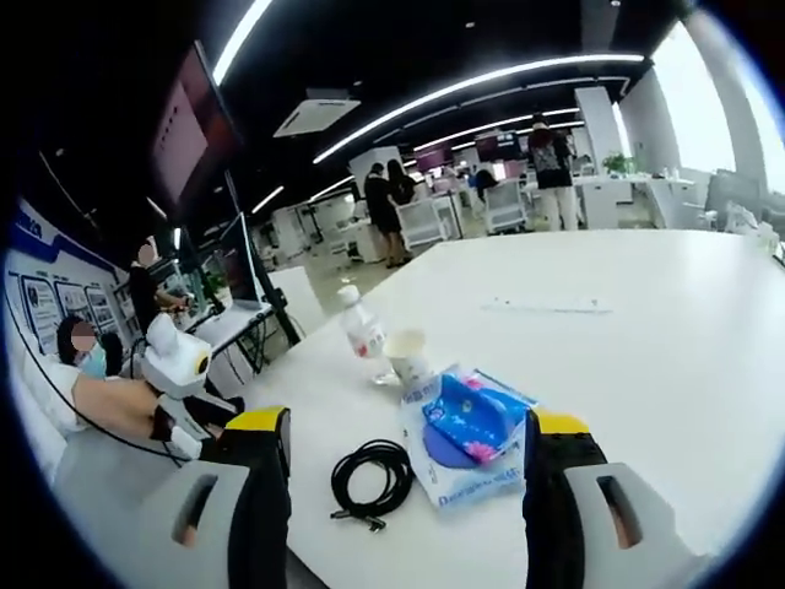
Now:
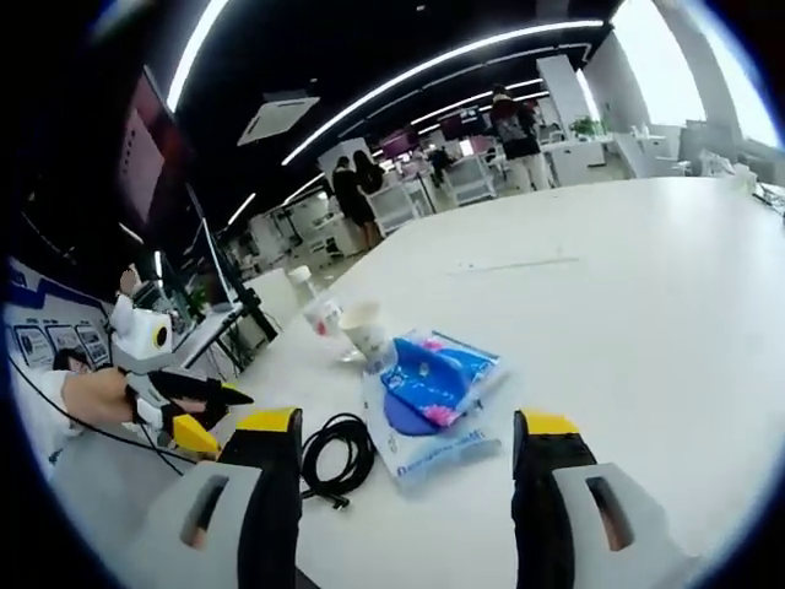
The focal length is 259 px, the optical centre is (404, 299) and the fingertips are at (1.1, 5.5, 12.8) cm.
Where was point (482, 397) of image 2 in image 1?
[518, 438]
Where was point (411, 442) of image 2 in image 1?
[451, 474]
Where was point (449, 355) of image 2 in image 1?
[491, 395]
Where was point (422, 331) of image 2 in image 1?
[464, 368]
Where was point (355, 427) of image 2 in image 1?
[393, 454]
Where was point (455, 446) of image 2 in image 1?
[494, 481]
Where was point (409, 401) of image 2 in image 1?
[450, 435]
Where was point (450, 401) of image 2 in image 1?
[491, 440]
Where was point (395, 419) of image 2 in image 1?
[434, 450]
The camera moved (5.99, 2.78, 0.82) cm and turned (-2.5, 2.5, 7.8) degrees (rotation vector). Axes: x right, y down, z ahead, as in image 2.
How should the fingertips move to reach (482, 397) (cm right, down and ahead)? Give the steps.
Same point in image 1: (518, 438)
Lens distortion: too large to triangulate
Depth ≈ 26.5 cm
Right of the camera ≈ 8.7 cm
Down from the camera ≈ 10.9 cm
Offset = (right, down, depth) - fingertips = (8.7, 10.9, 26.5) - (1.1, 5.5, 12.8) = (7.6, 5.4, 13.7) cm
If I closed now, would that point be between the fingertips? no
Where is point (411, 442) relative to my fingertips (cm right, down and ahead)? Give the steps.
Same point in image 1: (451, 474)
Lens distortion: too large to triangulate
Depth ≈ 24.3 cm
Right of the camera ≈ 0.7 cm
Down from the camera ≈ 15.0 cm
Offset = (right, down, depth) - fingertips = (0.7, 15.0, 24.3) - (1.1, 5.5, 12.8) = (-0.4, 9.5, 11.5) cm
If I closed now, would that point be between the fingertips? no
